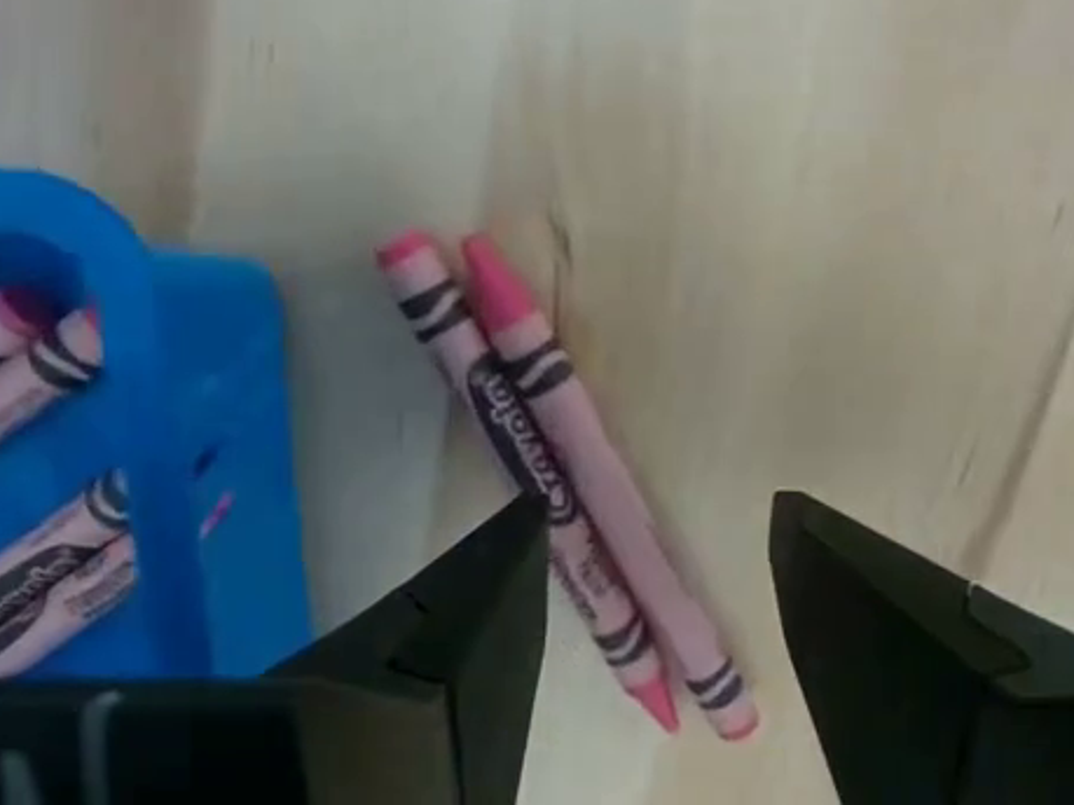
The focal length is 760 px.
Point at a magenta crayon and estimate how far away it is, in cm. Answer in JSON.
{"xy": [427, 293], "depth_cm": 10.9}
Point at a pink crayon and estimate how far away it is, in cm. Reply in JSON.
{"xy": [541, 370], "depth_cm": 11.1}
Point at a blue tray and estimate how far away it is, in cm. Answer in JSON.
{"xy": [176, 417], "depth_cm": 6.8}
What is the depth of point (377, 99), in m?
0.107
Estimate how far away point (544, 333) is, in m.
0.110
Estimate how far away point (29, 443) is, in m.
0.118
